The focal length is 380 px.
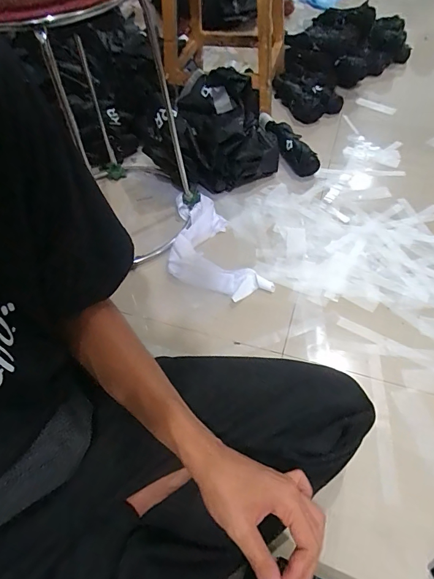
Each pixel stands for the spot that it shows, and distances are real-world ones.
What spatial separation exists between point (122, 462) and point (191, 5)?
1414 mm

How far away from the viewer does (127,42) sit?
103.5 centimetres

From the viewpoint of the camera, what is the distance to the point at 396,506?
50.6 centimetres

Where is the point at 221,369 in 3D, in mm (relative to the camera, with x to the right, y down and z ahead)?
(6, 112, 530)

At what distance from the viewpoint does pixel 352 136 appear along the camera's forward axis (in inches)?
40.69

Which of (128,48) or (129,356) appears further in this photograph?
(128,48)

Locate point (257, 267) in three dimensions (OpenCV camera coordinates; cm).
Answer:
(8.2, -4.5, 77.5)

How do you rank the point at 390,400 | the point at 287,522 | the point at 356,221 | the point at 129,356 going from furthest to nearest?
the point at 356,221 → the point at 390,400 → the point at 129,356 → the point at 287,522

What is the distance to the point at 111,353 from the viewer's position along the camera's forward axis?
0.415m

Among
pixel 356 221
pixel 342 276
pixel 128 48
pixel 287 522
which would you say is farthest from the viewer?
pixel 128 48

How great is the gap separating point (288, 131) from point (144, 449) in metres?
0.867

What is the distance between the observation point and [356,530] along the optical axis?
1.607 ft

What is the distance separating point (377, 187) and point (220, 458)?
78.9cm

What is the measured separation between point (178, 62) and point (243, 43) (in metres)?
0.334

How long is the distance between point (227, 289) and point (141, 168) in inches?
18.49

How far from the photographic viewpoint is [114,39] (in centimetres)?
104.3

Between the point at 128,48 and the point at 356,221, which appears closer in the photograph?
the point at 356,221

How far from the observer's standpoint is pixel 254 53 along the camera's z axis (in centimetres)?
135.9

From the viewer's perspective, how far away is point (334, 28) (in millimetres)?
1172

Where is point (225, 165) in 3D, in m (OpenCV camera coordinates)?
(0.020, -0.299, 0.911)

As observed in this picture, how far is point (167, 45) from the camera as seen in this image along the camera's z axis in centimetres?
103.8

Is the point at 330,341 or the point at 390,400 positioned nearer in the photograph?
the point at 390,400

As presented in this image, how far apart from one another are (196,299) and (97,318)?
1.083ft
